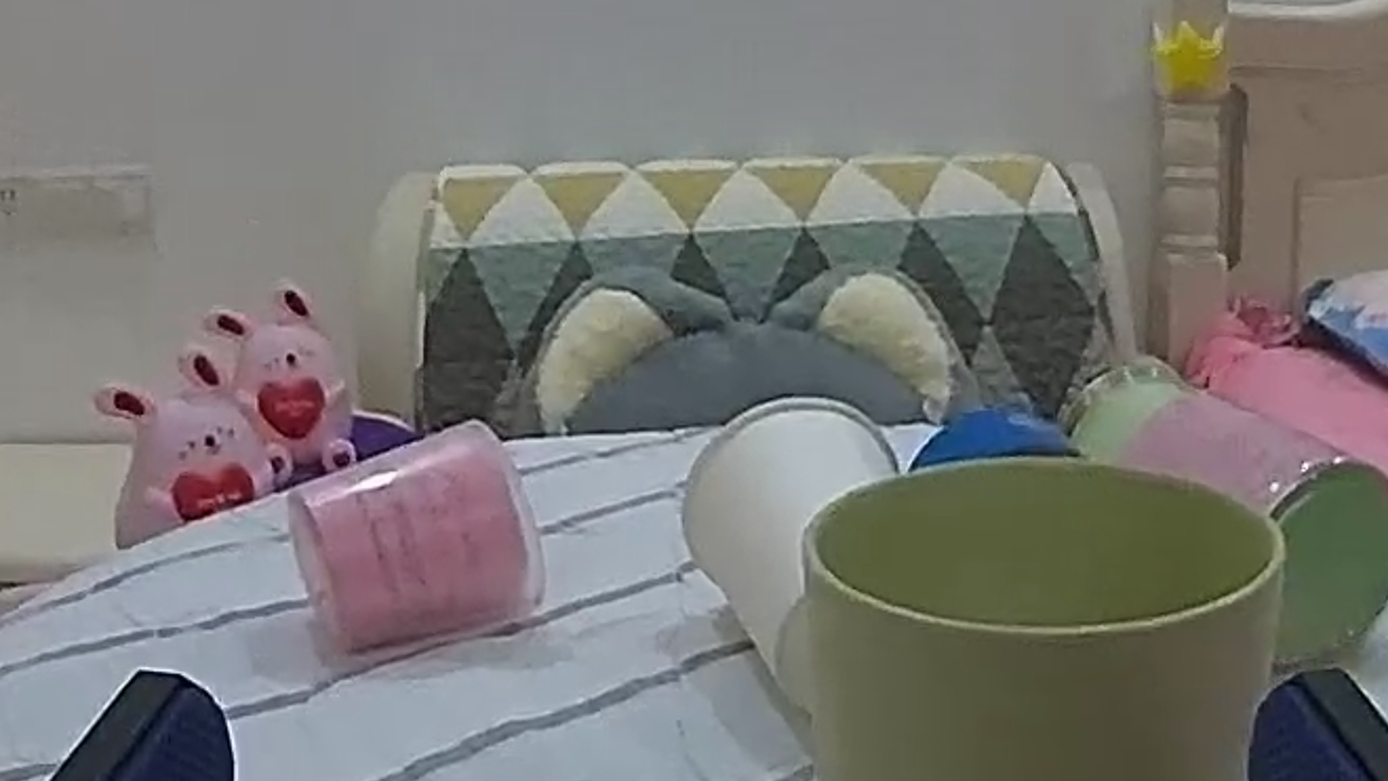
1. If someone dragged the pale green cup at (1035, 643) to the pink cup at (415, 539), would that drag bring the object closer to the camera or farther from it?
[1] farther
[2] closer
[1] farther
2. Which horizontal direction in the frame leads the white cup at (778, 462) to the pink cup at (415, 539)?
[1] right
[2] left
[2] left
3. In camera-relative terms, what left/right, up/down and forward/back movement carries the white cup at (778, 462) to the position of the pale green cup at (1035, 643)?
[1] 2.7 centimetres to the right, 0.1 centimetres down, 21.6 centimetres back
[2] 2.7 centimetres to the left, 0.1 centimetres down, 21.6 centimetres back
[1] 2.7 centimetres to the right, 0.1 centimetres down, 21.6 centimetres back
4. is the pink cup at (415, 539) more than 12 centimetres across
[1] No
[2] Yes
[1] No
